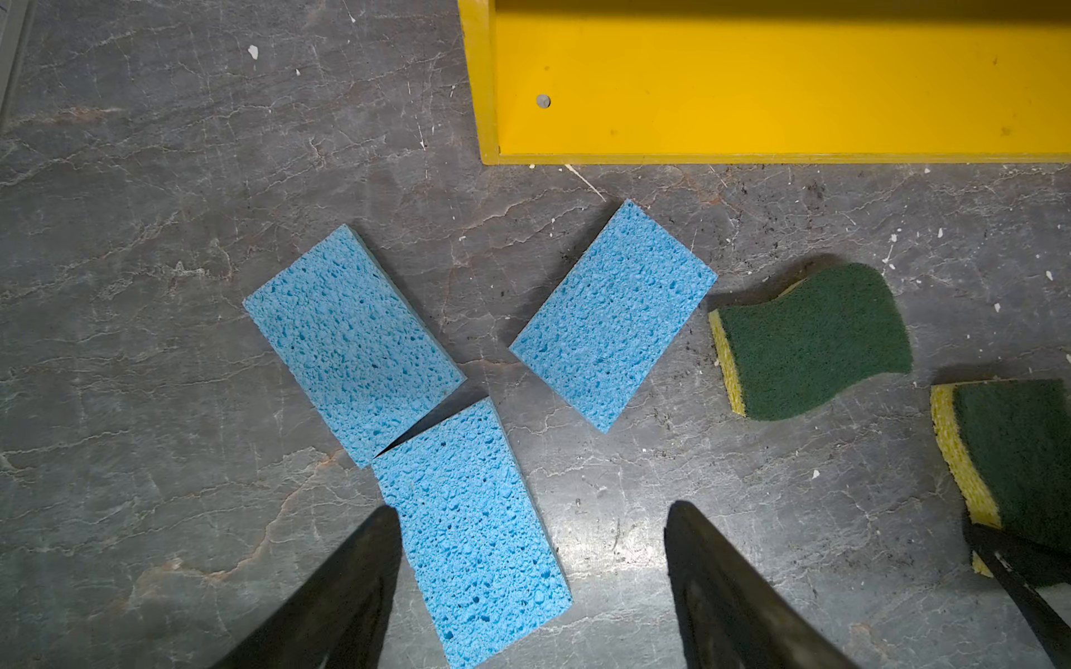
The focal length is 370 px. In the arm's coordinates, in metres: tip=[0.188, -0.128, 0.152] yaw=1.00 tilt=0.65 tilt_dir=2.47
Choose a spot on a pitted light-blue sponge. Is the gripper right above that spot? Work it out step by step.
Pitted light-blue sponge: at (374, 370)
Spot straight below the gripper: (517, 449)
Error right in the picture ≈ -0.086 m
Error up in the picture ≈ 0.045 m
Picture right, in the arm's axes = (cos(yaw), sin(yaw)) = (cos(1.00), sin(1.00)) = (0.540, 0.841)
Picture up, in the arm's axes = (-sin(yaw), cos(yaw)) = (-0.841, 0.540)
Move = error right × picture right + error up × picture up = -0.086 × (0.540, 0.841) + 0.045 × (-0.841, 0.540) = (-0.084, -0.048) m
Goal = tip + move = (0.188, -0.128) + (-0.084, -0.048) = (0.104, -0.176) m
Length of the move = √((-0.084)² + (-0.048)²) = 0.097 m
Lined up (within 0.02 m)? 0.097 ≥ 0.02, so no
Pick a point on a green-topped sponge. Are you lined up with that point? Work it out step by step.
Green-topped sponge: at (801, 344)
Spot straight below the gripper: (517, 449)
Error right in the picture ≈ 0.172 m
Error up in the picture ≈ 0.059 m
Picture right, in the arm's axes = (cos(yaw), sin(yaw)) = (cos(1.00), sin(1.00)) = (0.540, 0.841)
Picture up, in the arm's axes = (-sin(yaw), cos(yaw)) = (-0.841, 0.540)
Move = error right × picture right + error up × picture up = 0.172 × (0.540, 0.841) + 0.059 × (-0.841, 0.540) = (0.043, 0.177) m
Goal = tip + move = (0.188, -0.128) + (0.043, 0.177) = (0.231, 0.049) m
Length of the move = √(0.043² + 0.177²) = 0.182 m
Lined up (within 0.02 m)? 0.182 ≥ 0.02, so no
